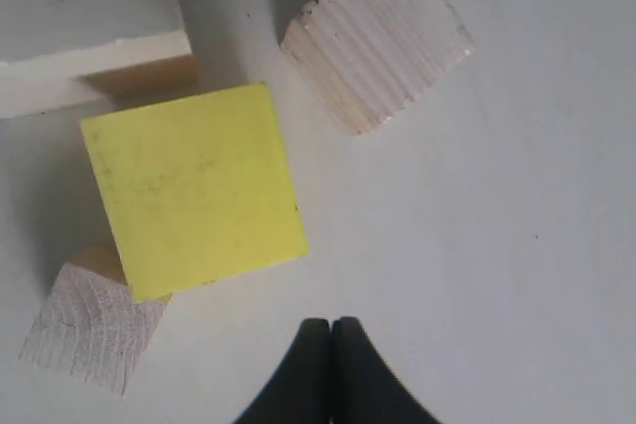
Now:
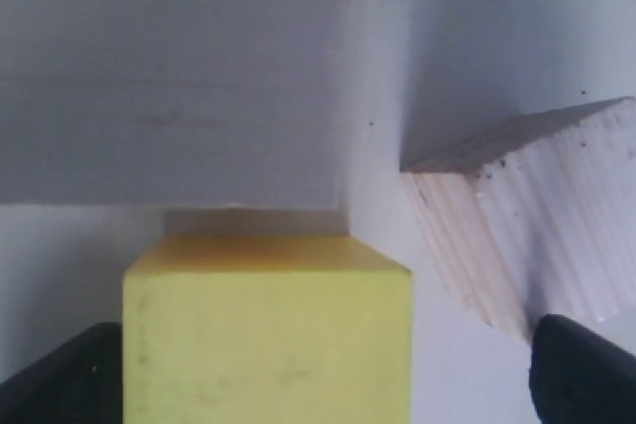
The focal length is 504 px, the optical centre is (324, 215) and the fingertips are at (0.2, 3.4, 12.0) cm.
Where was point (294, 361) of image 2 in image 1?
[204, 155]
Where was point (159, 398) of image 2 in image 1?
[124, 194]
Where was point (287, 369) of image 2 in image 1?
[201, 161]
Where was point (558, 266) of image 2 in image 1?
[377, 65]
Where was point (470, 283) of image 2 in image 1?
[339, 107]
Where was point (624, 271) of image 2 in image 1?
[425, 58]
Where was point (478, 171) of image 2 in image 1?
[301, 10]
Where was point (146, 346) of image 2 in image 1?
[106, 163]
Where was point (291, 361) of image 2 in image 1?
[203, 156]
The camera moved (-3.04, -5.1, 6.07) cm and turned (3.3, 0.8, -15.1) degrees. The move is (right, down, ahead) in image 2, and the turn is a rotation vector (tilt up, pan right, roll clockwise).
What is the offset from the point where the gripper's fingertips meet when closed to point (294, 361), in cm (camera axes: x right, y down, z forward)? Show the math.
Same point in image 1: (204, 155)
Lens distortion: small
With the camera's turn undone = (204, 155) rotated by (-3.3, -0.8, 15.1) degrees = (213, 154)
Disparity in y = 154 - 361 = -207 px
Pixels from centre = 154 - 215 = -61 px
Depth = (focal length × move down - pixels from centre × move ahead) / disparity = (504 × (-5.1) - (-61) × 6.07) / (-207) = (-2570.4 - (-370.27)) / (-207) = -2200.13 / (-207) = 10.6 cm
Right of the camera = (x - centre x) × depth / focal length = (294 - 324) × 10.6 / 504 = -0.6 cm
Down from the camera = (y - centre y) × depth / focal length = (361 - 215) × 10.6 / 504 = 3.1 cm
From the fingertips = (right, down, depth) - fingertips = (-0.6, 3.1, 10.6) - (0.2, 3.4, 12.0) = (-0.8, -0.3, -1.4) cm
Between the fingers? yes
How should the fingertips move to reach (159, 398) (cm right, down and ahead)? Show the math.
Same point in image 1: (124, 194)
Lens distortion: small
With the camera's turn undone = (124, 194) rotated by (-3.3, -0.8, 15.1) degrees = (125, 170)
Disparity in y = 170 - 398 = -228 px
Pixels from centre = 170 - 215 = -45 px
Depth = (focal length × move down - pixels from centre × move ahead) / disparity = (504 × (-5.1) - (-45) × 6.07) / (-228) = (-2570.4 - (-273.15)) / (-228) = -2297.25 / (-228) = 10.1 cm
Right of the camera = (x - centre x) × depth / focal length = (159 - 324) × 10.1 / 504 = -3.3 cm
Down from the camera = (y - centre y) × depth / focal length = (398 - 215) × 10.1 / 504 = 3.7 cm
From the fingertips = (right, down, depth) - fingertips = (-3.3, 3.7, 10.1) - (0.2, 3.4, 12.0) = (-3.5, 0.3, -1.9) cm
Between the fingers? maybe
